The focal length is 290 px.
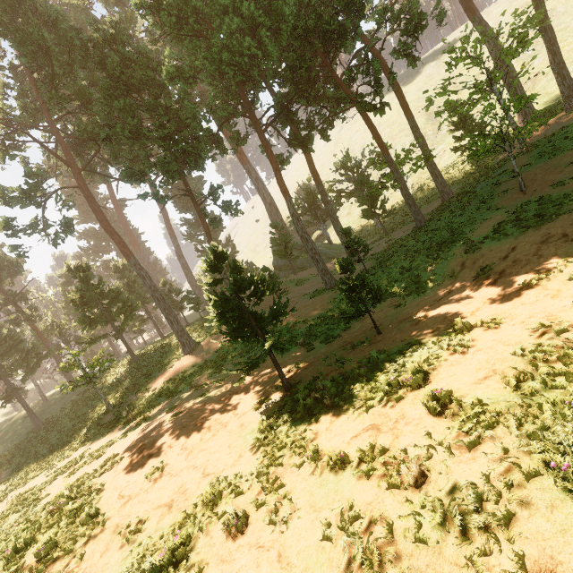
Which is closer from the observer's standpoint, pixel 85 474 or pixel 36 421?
pixel 85 474

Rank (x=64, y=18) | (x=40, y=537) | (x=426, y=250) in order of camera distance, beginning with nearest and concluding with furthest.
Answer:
(x=40, y=537) → (x=426, y=250) → (x=64, y=18)

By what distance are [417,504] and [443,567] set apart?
85cm

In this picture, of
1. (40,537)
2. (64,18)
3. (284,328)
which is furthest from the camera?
(64,18)

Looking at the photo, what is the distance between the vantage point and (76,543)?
7770 mm

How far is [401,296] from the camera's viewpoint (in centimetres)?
1552

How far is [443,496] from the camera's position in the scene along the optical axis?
4.61m

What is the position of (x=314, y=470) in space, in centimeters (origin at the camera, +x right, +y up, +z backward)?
(65, -425, -662)

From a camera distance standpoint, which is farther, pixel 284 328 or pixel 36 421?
pixel 36 421

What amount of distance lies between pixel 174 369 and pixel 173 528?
16.5 meters

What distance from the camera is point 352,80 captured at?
1891 centimetres

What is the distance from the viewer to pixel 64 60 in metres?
22.7

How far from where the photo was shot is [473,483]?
14.9ft

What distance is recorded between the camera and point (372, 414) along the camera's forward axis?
731 cm

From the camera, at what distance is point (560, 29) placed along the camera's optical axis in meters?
38.2

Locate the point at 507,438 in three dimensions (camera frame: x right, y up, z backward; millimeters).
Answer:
(3755, -2582, -4875)

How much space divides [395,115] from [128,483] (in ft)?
209

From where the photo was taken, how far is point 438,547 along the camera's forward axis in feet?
13.4

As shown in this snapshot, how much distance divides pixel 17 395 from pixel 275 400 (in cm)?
3017

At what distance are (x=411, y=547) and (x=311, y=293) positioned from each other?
66.3 feet

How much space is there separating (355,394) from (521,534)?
16.3ft

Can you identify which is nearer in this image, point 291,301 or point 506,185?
point 506,185

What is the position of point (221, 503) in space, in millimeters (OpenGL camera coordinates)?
(-1593, -5328, -7031)
